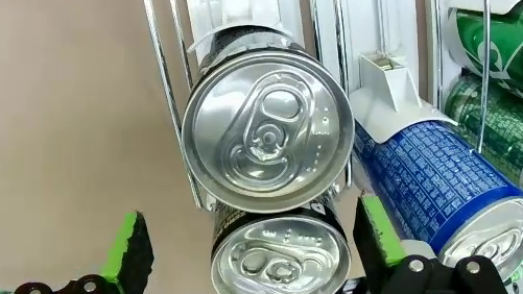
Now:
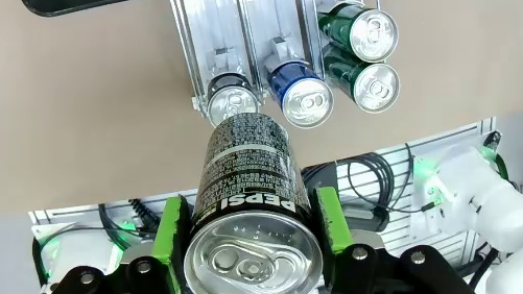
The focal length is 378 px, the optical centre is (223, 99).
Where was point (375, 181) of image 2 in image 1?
hidden
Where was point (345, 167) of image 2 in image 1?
hidden
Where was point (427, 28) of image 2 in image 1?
out of view
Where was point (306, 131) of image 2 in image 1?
hidden
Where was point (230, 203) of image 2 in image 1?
moved
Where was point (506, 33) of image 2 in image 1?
out of view
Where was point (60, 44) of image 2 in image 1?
out of view
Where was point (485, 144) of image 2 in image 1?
out of view
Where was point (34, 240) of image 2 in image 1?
out of view
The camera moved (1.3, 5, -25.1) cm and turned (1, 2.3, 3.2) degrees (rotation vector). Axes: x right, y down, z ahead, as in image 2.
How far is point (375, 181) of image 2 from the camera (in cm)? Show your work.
Match in image 1: hidden, so can't triangulate
Depth ~ 72.6 cm
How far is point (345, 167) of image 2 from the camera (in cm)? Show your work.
Match in image 1: hidden, so can't triangulate
Depth ~ 70.5 cm
